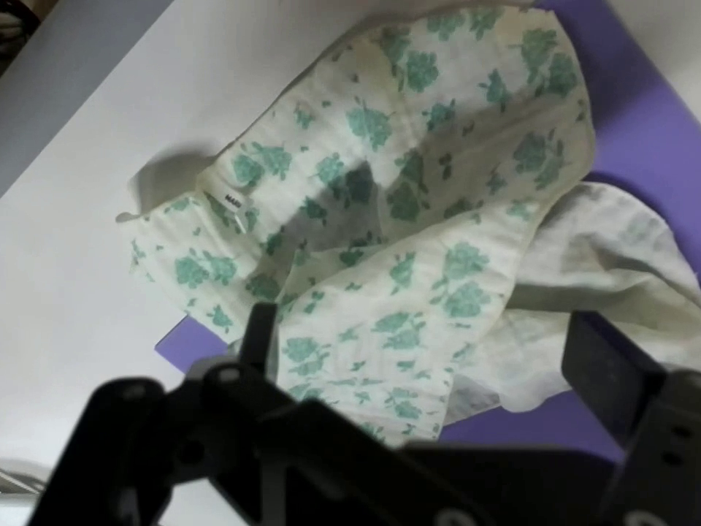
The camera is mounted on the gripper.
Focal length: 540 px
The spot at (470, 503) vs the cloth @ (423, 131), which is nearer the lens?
the spot at (470, 503)

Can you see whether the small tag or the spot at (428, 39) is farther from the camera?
the small tag

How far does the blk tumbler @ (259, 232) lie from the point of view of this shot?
I can't tell, because I don't see any blk tumbler.

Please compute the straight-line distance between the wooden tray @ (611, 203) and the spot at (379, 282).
I don't see a wooden tray.

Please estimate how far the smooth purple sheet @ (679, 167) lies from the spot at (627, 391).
0.125 meters

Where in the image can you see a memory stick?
I'd need a view that shows the memory stick, and this one doesn't.

